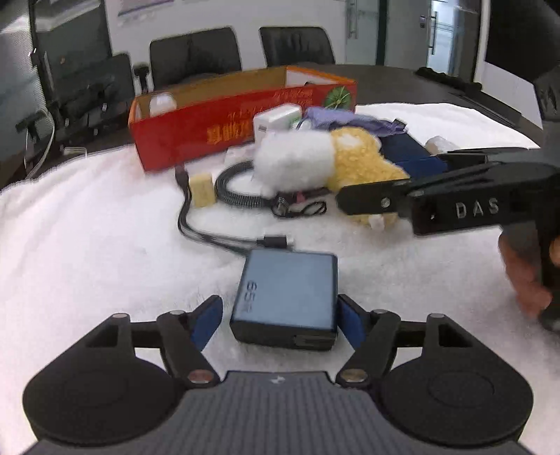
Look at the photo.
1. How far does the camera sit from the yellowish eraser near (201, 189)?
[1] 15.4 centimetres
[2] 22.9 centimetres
2
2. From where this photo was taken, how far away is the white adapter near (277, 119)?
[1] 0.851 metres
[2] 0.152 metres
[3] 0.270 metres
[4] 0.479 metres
3
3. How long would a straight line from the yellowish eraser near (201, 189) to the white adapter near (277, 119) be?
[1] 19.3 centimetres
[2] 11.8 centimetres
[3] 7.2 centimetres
2
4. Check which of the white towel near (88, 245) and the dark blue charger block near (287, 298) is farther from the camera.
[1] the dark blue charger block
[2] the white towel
2
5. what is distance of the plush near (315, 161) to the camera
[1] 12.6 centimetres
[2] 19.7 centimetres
2
